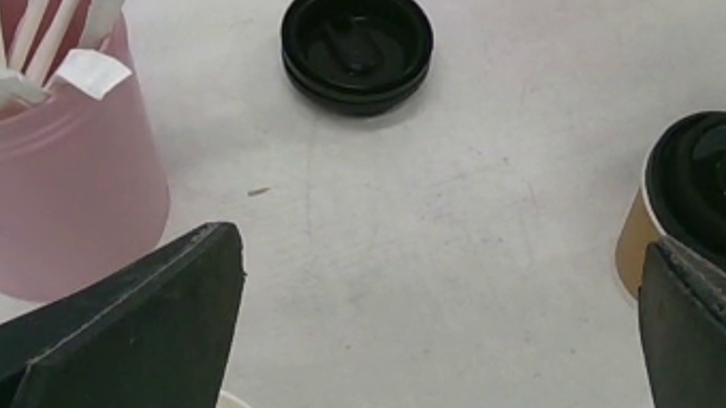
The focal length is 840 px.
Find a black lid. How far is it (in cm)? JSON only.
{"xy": [353, 35], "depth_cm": 51.2}
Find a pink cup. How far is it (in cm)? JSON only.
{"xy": [50, 197], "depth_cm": 34.1}
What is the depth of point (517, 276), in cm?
46.7
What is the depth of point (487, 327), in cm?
44.7
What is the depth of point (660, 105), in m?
0.549
